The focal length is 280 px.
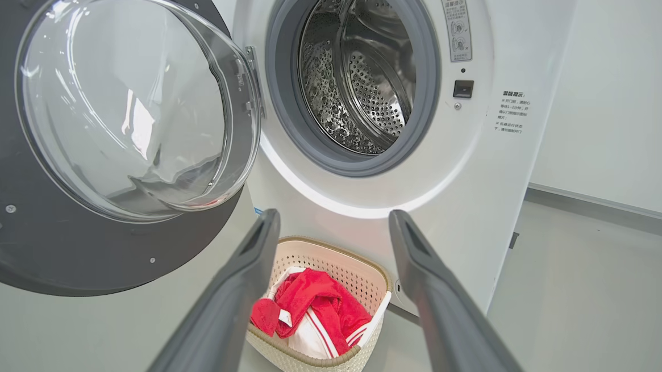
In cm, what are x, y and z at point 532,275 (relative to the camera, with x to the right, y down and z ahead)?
(47.0, 20.9, 62.9)

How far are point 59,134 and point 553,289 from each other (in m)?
0.861

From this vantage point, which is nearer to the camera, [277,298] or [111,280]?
[111,280]

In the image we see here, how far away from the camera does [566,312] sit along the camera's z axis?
52.8 cm

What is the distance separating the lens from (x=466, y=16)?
329mm

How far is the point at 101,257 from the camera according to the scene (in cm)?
28.7

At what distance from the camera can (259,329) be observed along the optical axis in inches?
15.96

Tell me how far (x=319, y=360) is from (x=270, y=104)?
0.467m

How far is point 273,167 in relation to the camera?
593 millimetres

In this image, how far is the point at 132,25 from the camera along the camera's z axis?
0.311 meters

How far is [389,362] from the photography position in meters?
0.475

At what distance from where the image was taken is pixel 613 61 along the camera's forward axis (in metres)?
0.691

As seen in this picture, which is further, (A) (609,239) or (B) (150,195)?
(A) (609,239)

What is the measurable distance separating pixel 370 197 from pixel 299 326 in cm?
26.9

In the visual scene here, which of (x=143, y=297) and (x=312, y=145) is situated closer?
(x=312, y=145)

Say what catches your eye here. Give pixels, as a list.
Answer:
- drum [357,85]

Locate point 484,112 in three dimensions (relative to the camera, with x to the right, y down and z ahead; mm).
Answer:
(185, -88, 347)

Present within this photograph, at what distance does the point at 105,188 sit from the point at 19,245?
9.0 centimetres
